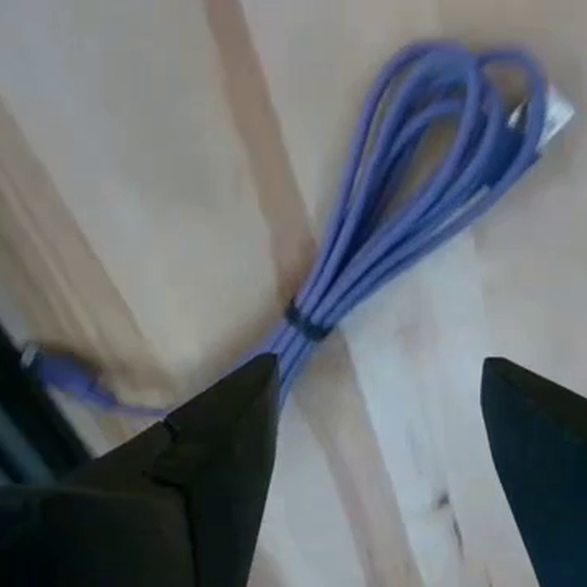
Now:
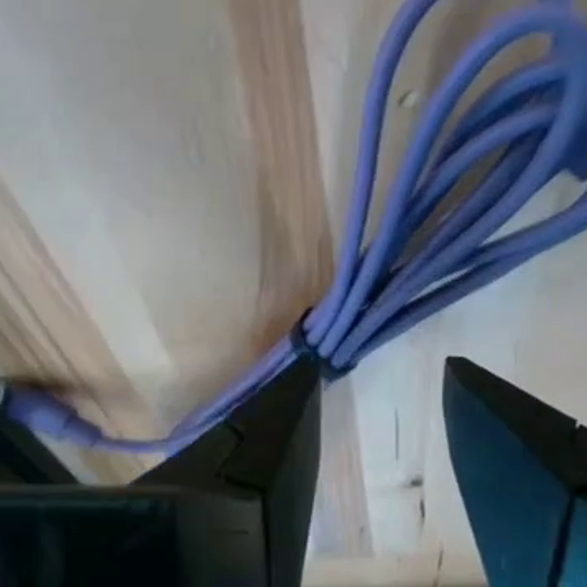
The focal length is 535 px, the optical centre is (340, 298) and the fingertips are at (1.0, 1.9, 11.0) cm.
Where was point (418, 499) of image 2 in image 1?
[450, 521]
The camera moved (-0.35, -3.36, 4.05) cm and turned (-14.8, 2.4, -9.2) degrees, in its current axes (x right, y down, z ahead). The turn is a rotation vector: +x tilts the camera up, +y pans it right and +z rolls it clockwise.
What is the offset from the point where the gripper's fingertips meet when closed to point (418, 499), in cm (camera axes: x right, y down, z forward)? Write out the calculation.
In image 1: (450, 521)
Lens distortion: small
With the camera's turn undone = (450, 521) rotated by (14.8, -2.4, 9.2) degrees = (396, 383)
Shift in y = 383 − 499 = -116 px
Pixels from centre = 383 − 298 = 85 px
Depth = (focal length × move down − pixels from centre × move ahead) / shift = (535 × (-3.36) − 85 × 4.05) / (-116) = (-1797.6 − 344.25) / (-116) = -2141.85 / (-116) = 18.5 cm
Right of the camera = (x − centre x) × depth / focal length = (418 − 340) × 18.5 / 535 = 2.7 cm
Down from the camera = (y − centre y) × depth / focal length = (499 − 298) × 18.5 / 535 = 7.0 cm
From the fingertips = (right, down, depth) − fingertips = (2.7, 7.0, 18.5) − (1.0, 1.9, 11.0) = (1.7, 5.1, 7.5) cm
If I closed now, would that point be between the fingertips? no
